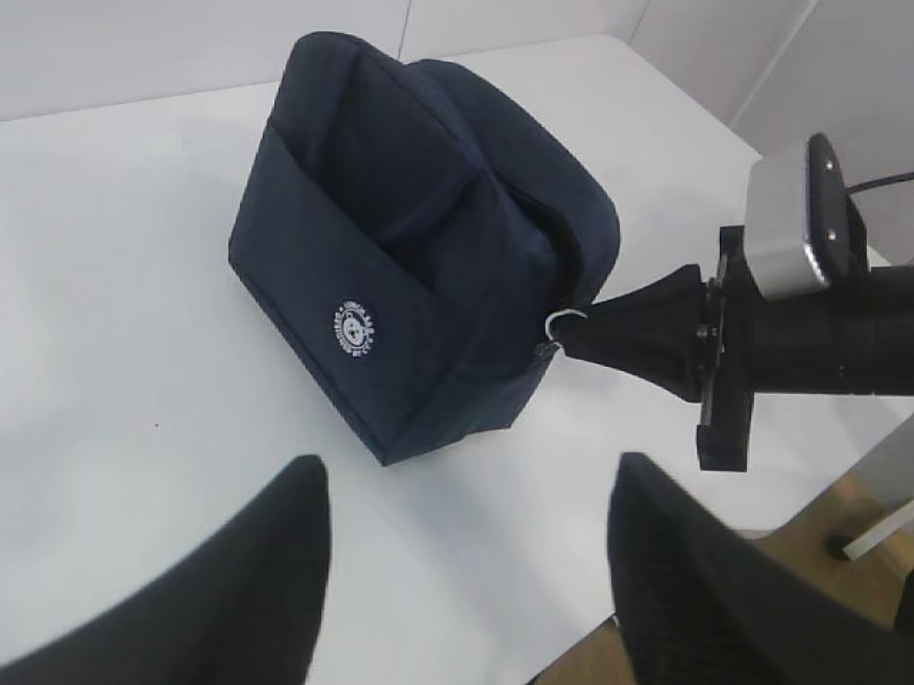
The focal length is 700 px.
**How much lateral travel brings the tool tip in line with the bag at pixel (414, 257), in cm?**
2.8 cm left

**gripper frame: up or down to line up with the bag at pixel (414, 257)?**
down

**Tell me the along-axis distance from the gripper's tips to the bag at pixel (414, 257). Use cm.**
~27.4 cm

